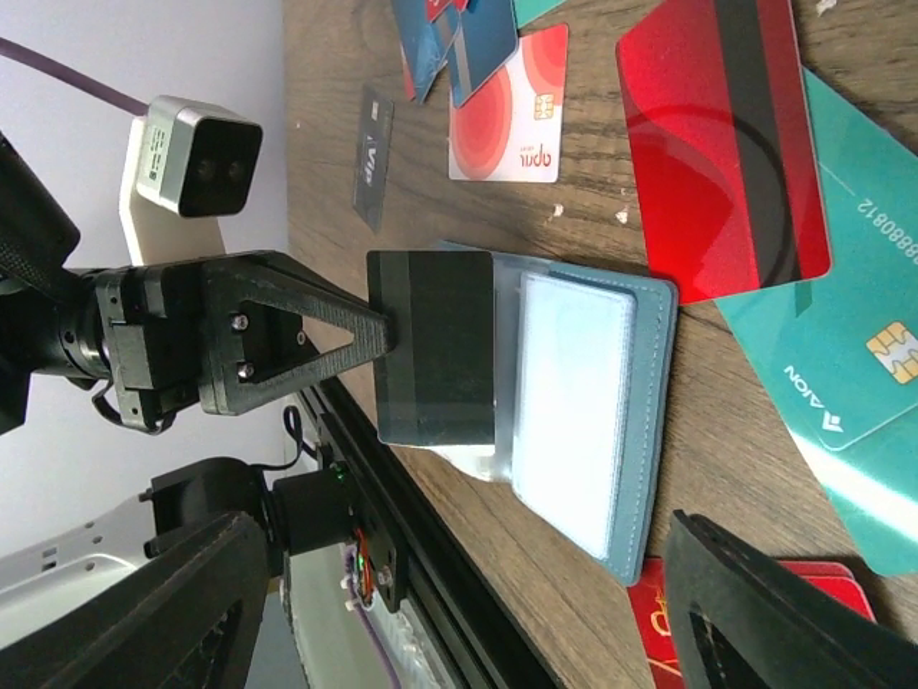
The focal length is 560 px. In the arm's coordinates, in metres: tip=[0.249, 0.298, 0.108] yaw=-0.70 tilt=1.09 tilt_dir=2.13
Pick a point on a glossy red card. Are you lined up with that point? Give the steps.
Glossy red card: at (709, 68)
Spot straight below the gripper: (797, 453)
Offset right in the picture: about -0.030 m
Offset up in the picture: about 0.098 m
Picture right, in the arm's axes = (cos(yaw), sin(yaw)) = (cos(-0.70), sin(-0.70)) = (0.765, -0.644)
Picture up, in the arm's axes = (-sin(yaw), cos(yaw)) = (0.644, 0.765)
Move = offset right * picture right + offset up * picture up = -0.030 * (0.765, -0.644) + 0.098 * (0.644, 0.765) = (0.040, 0.094) m
New position = tip + move = (0.249, 0.298) + (0.040, 0.094) = (0.289, 0.392) m
Distance to move = sqrt(0.040^2 + 0.094^2) = 0.102 m
Lined up (within 0.02 m)? 0.102 >= 0.02, so no
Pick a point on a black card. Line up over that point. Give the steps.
Black card: at (375, 132)
Spot straight below the gripper: (797, 453)
Offset right in the picture: about -0.279 m
Offset up in the picture: about 0.125 m
Picture right, in the arm's axes = (cos(yaw), sin(yaw)) = (cos(-0.70), sin(-0.70)) = (0.765, -0.644)
Picture up, in the arm's axes = (-sin(yaw), cos(yaw)) = (0.644, 0.765)
Move = offset right * picture right + offset up * picture up = -0.279 * (0.765, -0.644) + 0.125 * (0.644, 0.765) = (-0.133, 0.275) m
New position = tip + move = (0.249, 0.298) + (-0.133, 0.275) = (0.116, 0.573) m
Distance to move = sqrt((-0.133)^2 + 0.275^2) = 0.305 m
Lined up before moving (within 0.02 m)? 0.305 >= 0.02, so no
